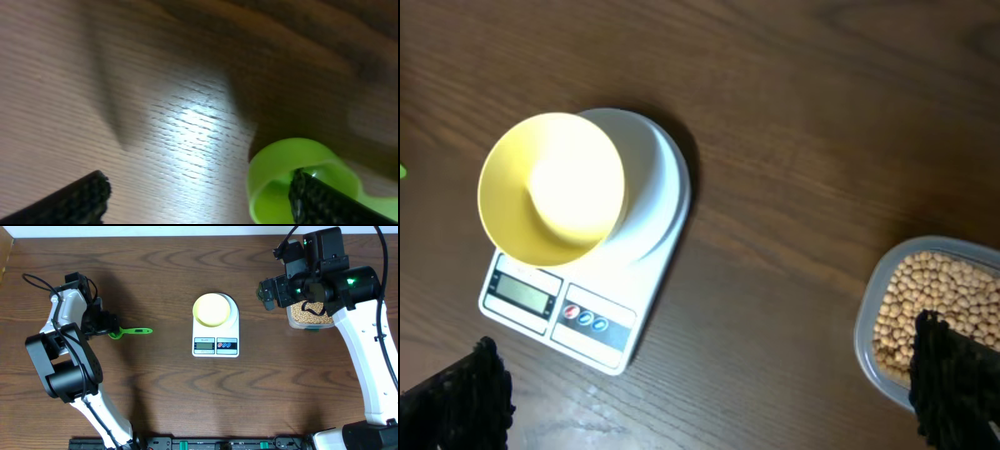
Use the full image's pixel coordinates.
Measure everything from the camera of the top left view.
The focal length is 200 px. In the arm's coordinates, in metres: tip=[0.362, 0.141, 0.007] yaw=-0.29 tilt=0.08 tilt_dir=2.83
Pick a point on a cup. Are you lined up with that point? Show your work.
Cup: at (262, 177)
Going straight down, the gripper lands at: (201, 162)
Offset right in the image ~ 0.027 m
Offset up in the image ~ 0.011 m, after correcting for the viewing angle (in raw pixels, the point is below the landing spot)
Image right, in the arm's axes = (cos(yaw), sin(yaw)) = (cos(-0.29), sin(-0.29)) = (0.958, -0.286)
Image up, in the arm's axes = (-sin(yaw), cos(yaw)) = (0.286, 0.958)
Move = offset right * image right + offset up * image up = 0.027 * (0.958, -0.286) + 0.011 * (0.286, 0.958) = (0.029, 0.003) m
Goal = tip + move = (0.362, 0.141) + (0.029, 0.003) = (0.391, 0.144) m
Distance to move = sqrt(0.029**2 + 0.003**2) = 0.029 m
Lined up (within 0.02 m)? 0.029 >= 0.02, so no
